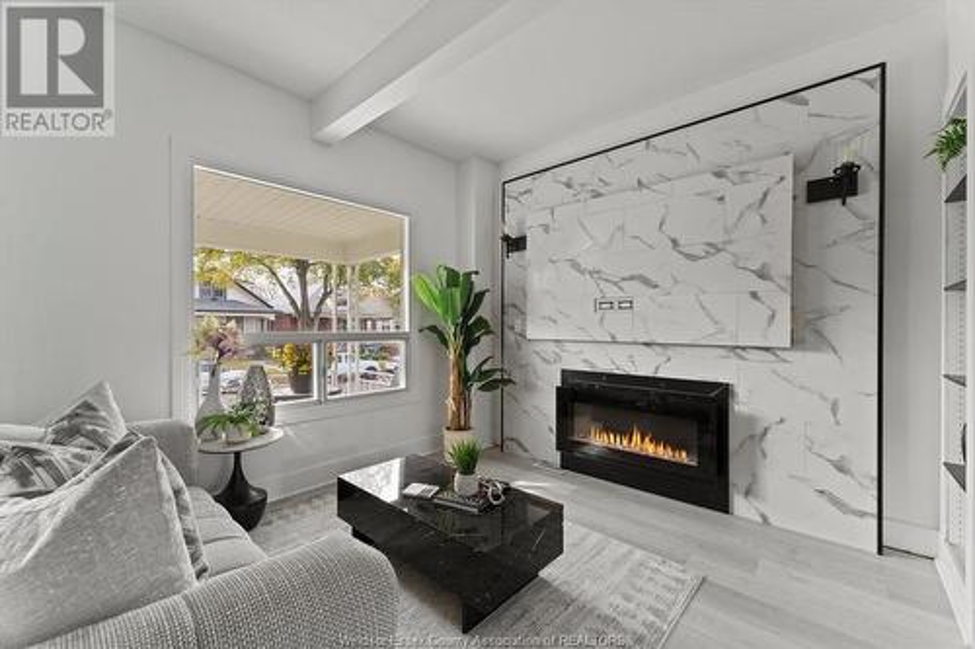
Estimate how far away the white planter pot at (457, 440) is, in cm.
368.8
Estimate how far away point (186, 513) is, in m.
1.103
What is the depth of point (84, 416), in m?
1.517
